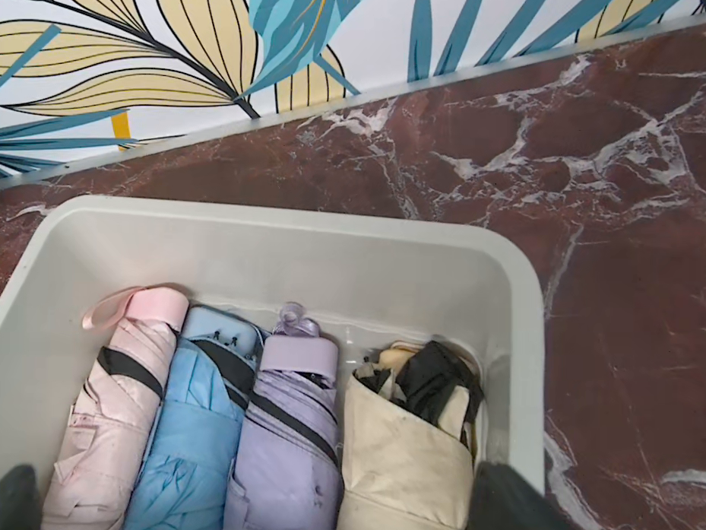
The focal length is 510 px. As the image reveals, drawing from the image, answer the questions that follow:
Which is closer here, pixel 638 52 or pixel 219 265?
pixel 219 265

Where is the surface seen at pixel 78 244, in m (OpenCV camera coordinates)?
(-0.186, -0.012, 0.319)

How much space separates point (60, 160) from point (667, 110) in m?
0.610

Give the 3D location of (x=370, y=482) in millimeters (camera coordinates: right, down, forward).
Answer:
(6, 108, 301)

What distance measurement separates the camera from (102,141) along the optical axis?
54.3cm

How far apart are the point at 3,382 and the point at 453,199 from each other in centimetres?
35.2

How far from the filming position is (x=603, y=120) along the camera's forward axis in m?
0.462

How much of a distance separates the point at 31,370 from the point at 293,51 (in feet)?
1.150

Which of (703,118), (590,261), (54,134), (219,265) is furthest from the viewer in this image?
(54,134)

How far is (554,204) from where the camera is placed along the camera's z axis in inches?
17.05

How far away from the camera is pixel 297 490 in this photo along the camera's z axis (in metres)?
0.316

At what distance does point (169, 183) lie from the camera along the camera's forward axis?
501 mm

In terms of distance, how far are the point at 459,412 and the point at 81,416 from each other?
23.3cm

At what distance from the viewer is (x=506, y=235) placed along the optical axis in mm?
426

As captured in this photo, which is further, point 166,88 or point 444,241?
point 166,88

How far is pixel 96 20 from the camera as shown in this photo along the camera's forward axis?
1.387ft

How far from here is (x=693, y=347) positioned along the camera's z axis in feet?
1.233

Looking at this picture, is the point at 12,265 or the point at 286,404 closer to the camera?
the point at 286,404

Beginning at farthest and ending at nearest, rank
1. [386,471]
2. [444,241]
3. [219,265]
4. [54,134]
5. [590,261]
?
[54,134] → [590,261] → [219,265] → [386,471] → [444,241]

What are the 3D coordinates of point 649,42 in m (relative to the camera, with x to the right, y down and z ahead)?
(0.256, -0.187, 0.492)

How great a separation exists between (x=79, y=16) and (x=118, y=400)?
1.073ft

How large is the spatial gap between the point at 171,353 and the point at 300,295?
9.8cm

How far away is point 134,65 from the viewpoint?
468mm
